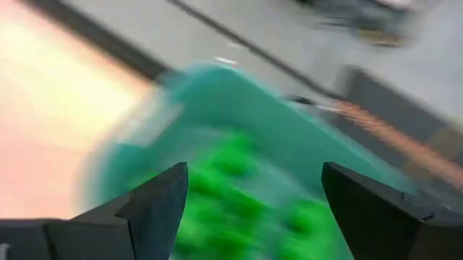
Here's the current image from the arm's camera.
Before approaching the teal bin @ (214, 102), the arm must first move 2.7 centimetres left and 0.6 centimetres up.
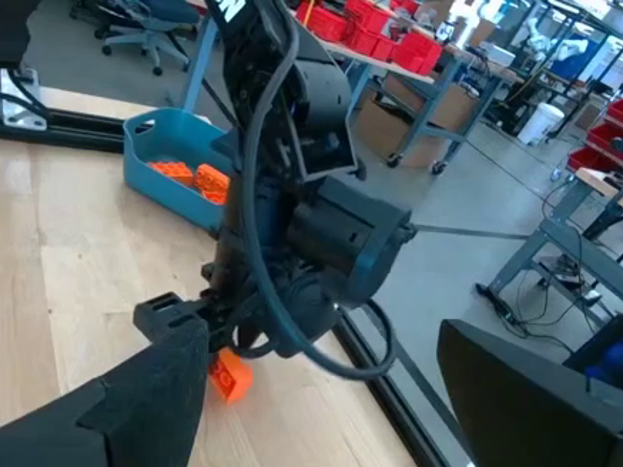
Before approaching the orange block @ (230, 372), the arm must first move 5.3 centimetres left and 17.9 centimetres down.
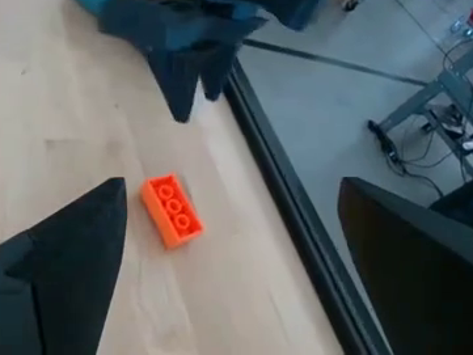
Before approaching the orange block @ (170, 210), the arm must first move 3.0 centimetres left and 15.2 centimetres down.
